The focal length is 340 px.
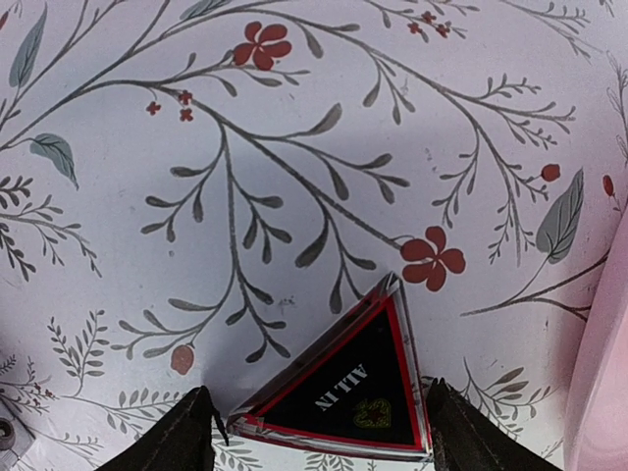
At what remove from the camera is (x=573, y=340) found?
0.310ft

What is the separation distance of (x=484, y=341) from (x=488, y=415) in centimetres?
3.3

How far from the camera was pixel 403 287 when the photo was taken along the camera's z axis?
3.54 inches

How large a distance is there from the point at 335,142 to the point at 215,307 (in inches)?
2.19

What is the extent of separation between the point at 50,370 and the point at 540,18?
0.715ft

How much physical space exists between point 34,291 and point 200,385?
6.9 cm

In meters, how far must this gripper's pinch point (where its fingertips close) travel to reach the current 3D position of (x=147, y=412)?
0.060

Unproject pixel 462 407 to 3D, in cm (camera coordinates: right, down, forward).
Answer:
(3.8, 4.5, 7.2)

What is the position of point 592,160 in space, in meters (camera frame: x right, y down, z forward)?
(0.095, -0.025, 0.086)

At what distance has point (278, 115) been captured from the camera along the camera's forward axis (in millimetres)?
83

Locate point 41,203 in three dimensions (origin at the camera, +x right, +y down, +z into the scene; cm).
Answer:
(-9.0, -1.0, 8.5)

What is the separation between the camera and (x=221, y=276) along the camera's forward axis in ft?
0.291

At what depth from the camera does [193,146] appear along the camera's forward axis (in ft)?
0.275

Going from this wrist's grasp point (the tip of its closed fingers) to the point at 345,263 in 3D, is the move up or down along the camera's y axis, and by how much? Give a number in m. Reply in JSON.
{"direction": "up", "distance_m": 0.044}

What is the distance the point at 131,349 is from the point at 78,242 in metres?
0.038

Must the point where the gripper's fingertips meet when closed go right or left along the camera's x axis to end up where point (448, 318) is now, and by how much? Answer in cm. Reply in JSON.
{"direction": "right", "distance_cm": 3.8}

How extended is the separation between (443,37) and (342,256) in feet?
0.229

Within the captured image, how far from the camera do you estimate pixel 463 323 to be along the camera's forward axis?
92 mm

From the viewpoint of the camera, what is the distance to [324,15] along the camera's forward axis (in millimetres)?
80

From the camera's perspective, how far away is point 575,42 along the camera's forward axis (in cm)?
8.0

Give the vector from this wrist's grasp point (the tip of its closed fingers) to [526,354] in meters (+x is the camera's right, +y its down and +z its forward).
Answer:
(0.071, -0.011, 0.001)

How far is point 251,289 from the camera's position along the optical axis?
0.293 feet
